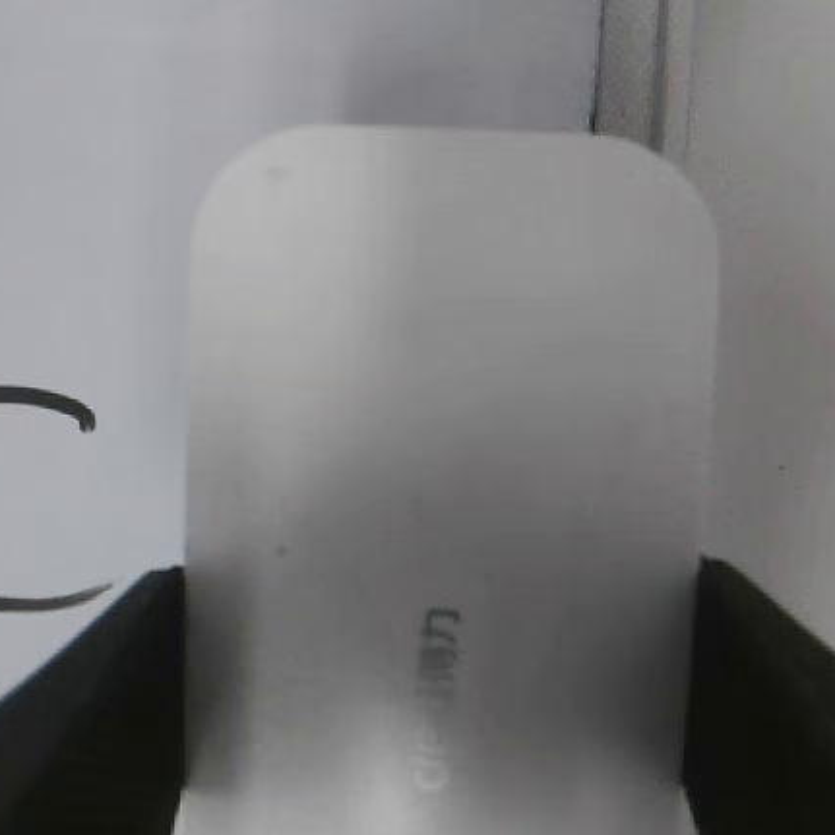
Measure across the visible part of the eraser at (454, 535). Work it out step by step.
Actual span ~ 5.8 cm
Opposite edges: (188, 523), (697, 546)
Apparent span = sqrt((697 - 188)**2 + (546 - 523)**2) = 510 px
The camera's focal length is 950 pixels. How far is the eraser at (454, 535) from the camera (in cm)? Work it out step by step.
Distance from the camera = focal length * actual span / apparent span = 950 * 5.8 / 510 = 10.8 cm
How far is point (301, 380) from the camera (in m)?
0.11
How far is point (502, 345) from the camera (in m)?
0.11
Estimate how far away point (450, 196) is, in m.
0.11
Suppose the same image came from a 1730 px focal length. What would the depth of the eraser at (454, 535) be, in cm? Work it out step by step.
Distance from the camera = focal length * actual span / apparent span = 1730 * 5.8 / 510 = 19.7 cm
